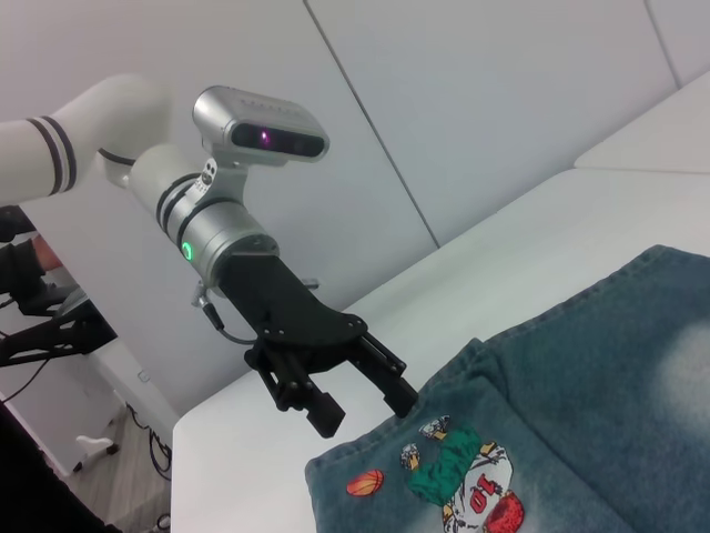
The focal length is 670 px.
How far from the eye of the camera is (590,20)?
86.4 centimetres

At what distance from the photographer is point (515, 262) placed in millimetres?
708

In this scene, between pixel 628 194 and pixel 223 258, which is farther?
pixel 628 194

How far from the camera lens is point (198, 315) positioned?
2.690 feet

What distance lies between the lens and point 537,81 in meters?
0.87

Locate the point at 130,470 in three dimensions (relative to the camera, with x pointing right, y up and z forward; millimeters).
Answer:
(-876, -766, 2577)

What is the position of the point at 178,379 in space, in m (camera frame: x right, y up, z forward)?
(-0.226, -0.136, 0.832)

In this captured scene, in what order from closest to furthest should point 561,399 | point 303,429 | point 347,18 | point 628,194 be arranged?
point 561,399 → point 303,429 → point 628,194 → point 347,18

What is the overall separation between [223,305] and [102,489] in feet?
6.79

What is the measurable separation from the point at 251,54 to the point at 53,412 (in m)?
2.56

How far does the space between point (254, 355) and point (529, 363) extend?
8.35 inches

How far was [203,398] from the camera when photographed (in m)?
0.84

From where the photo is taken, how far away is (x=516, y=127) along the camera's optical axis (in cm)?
87.6

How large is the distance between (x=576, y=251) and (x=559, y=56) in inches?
13.11

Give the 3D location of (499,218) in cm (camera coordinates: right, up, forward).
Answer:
(17.6, 6.4, 85.3)

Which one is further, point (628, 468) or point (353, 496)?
point (353, 496)

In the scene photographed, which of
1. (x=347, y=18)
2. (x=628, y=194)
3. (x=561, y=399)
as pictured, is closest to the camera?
(x=561, y=399)

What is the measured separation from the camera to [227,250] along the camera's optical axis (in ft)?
1.65

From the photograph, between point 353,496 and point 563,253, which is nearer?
point 353,496

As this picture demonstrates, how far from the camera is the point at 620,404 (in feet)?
1.41

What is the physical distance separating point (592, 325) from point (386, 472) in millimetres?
193

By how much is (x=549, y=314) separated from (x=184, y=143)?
1.513 feet

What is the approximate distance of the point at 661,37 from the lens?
891 mm
